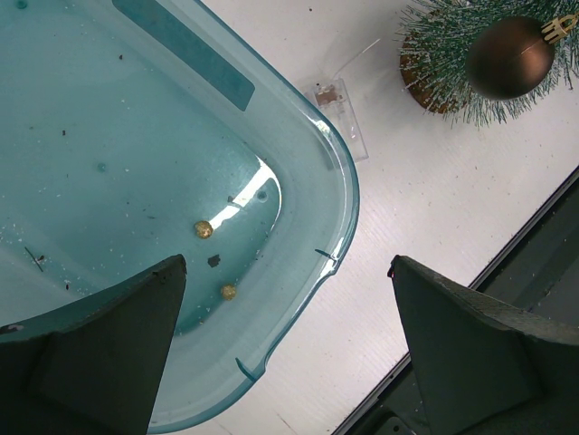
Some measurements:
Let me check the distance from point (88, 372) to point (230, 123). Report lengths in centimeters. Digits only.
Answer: 25.8
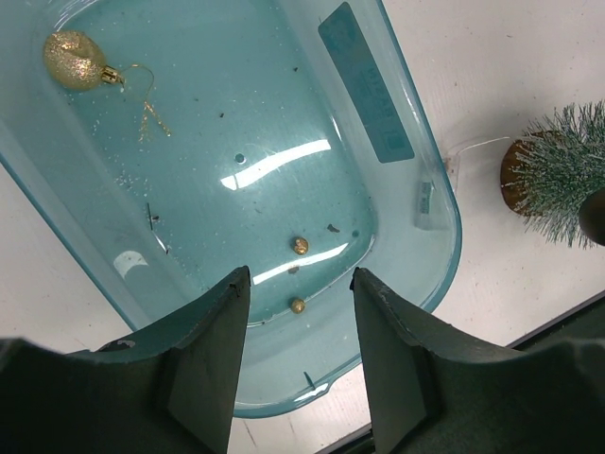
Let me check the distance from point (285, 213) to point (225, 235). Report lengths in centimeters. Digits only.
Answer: 5.7
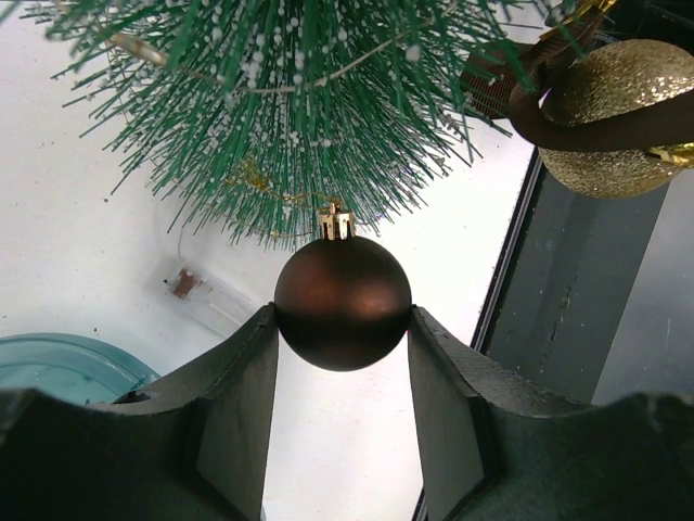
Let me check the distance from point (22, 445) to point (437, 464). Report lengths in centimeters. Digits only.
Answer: 8.4
